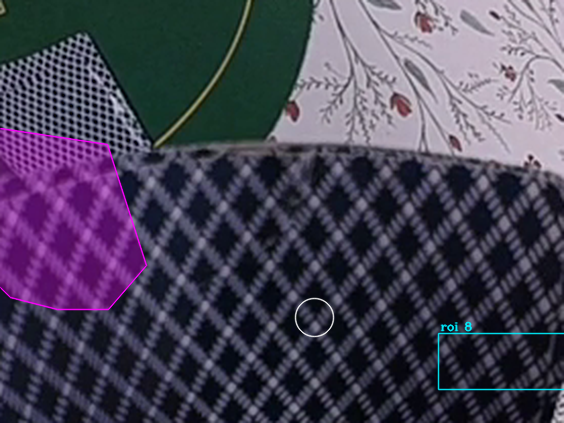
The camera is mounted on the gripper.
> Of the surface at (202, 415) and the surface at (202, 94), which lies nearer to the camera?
The surface at (202, 415), it seems.
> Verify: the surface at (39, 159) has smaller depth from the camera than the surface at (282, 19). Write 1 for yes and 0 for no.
1
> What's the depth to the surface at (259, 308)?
It's roughly 5.4cm from the lens.
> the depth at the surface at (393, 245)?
Depth: 5.4cm.
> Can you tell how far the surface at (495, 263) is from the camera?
About 5.4cm from the camera.
